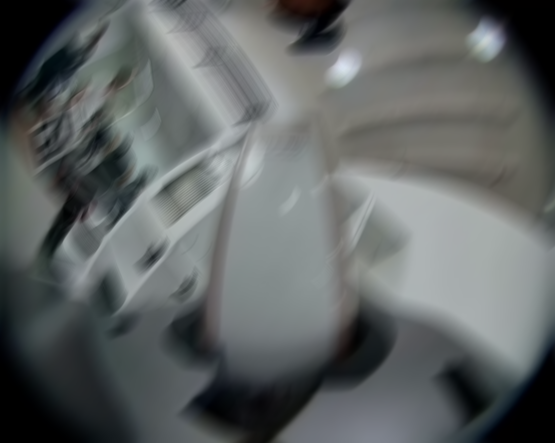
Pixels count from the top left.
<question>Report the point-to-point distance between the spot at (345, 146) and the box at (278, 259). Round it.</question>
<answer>About 5.47 metres</answer>
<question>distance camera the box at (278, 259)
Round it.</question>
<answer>About 0.07 metres</answer>
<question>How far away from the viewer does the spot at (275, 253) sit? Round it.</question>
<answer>About 0.07 metres</answer>
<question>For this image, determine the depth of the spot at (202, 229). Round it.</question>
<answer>About 0.39 metres</answer>
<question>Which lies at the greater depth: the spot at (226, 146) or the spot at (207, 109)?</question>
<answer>The spot at (207, 109)</answer>
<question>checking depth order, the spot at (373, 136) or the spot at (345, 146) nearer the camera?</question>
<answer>The spot at (373, 136)</answer>
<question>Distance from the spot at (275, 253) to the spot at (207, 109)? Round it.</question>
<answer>About 2.29 metres</answer>
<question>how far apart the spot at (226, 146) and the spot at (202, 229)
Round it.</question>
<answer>About 0.38 metres</answer>
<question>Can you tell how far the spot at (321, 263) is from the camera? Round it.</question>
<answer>About 0.07 metres</answer>
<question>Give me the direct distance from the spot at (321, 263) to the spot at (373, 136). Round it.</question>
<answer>About 5.29 metres</answer>
